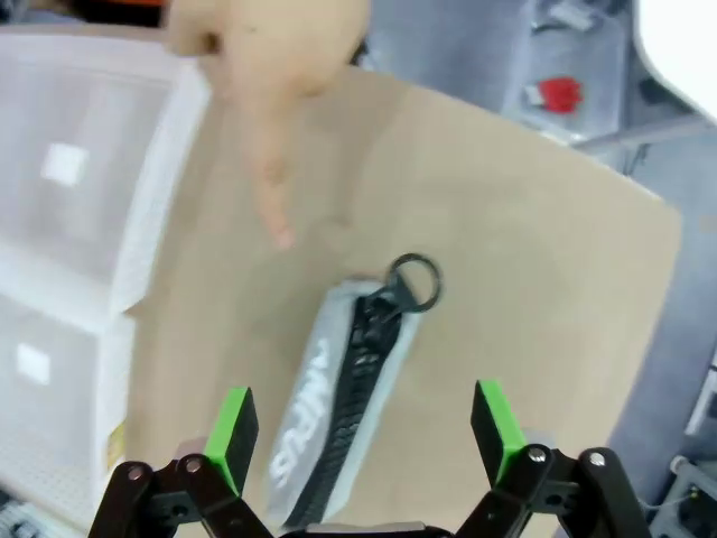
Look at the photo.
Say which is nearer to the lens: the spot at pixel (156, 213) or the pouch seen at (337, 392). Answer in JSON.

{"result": "pouch seen at (337, 392)"}

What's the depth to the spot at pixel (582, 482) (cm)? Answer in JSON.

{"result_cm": 8.5}

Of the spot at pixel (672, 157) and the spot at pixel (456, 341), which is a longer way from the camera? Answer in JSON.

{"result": "spot at pixel (672, 157)"}

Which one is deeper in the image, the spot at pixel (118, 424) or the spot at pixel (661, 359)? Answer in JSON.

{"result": "spot at pixel (661, 359)"}

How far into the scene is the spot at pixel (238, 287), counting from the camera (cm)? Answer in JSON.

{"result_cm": 33.3}

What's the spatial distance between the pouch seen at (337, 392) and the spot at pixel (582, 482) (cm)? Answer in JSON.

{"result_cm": 17.9}

